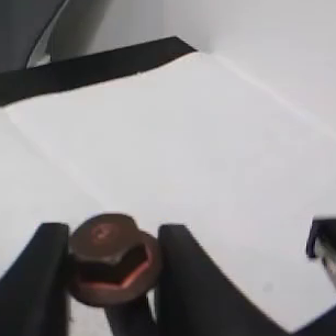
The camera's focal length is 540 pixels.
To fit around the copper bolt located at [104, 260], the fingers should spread 1.6 cm.
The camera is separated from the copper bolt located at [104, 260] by 9.9 cm.
